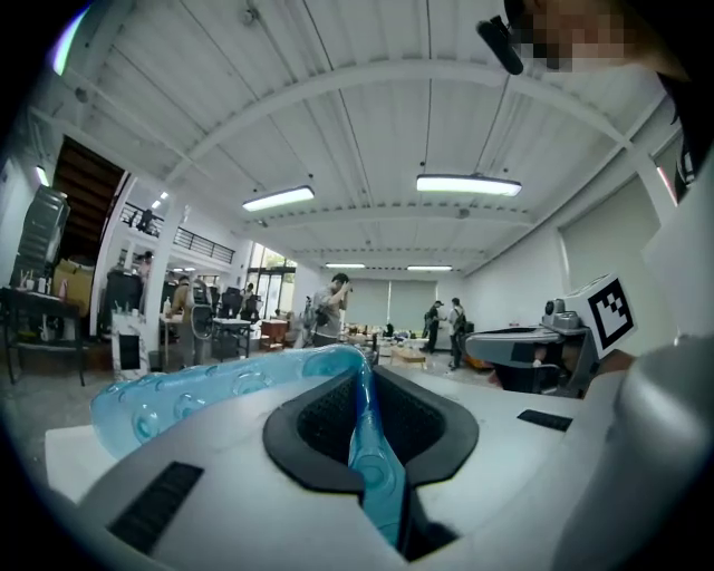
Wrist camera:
> Of the spot at pixel (350, 229) and the spot at pixel (372, 153), which sits deeper in the scene?
The spot at pixel (350, 229)
> Of the spot at pixel (326, 315) and the spot at pixel (241, 336), which sits deeper in the scene?
The spot at pixel (241, 336)
> what depth is the spot at pixel (317, 318) at
[feet]
6.0 ft
> Camera distance of the spot at pixel (469, 161)? [feet]
4.7 ft
> For this image, determine the depth of the spot at pixel (459, 190). [feet]
4.9 ft
